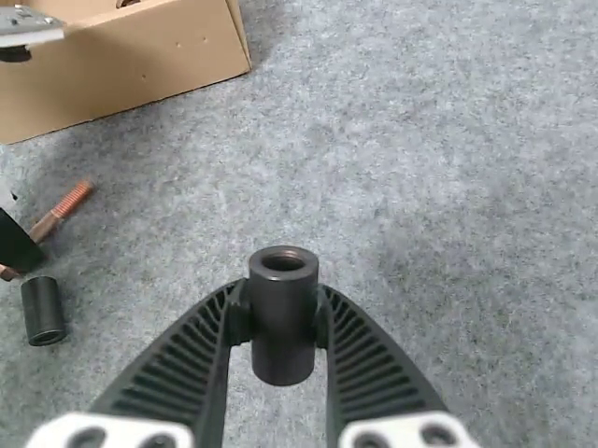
If I'm looking through this camera, how far away is pixel x=400, y=240?
227 millimeters

If I'm looking through this camera, how far away is pixel x=510, y=412?
187 millimeters

If I'm looking through this camera, how far away is pixel x=220, y=22?
250 millimeters

If I'm looking through this camera, how far away is pixel x=404, y=406?
83 millimeters

If I'm looking through this camera, how far away is pixel x=158, y=304?
233 millimeters

If I'm looking through this camera, how far away is pixel x=377, y=60?
280 millimeters

At what distance from the camera does pixel x=548, y=141 appear?
238 millimeters

Using depth, how far is pixel x=377, y=60 from pixel x=220, y=22?
102 millimeters

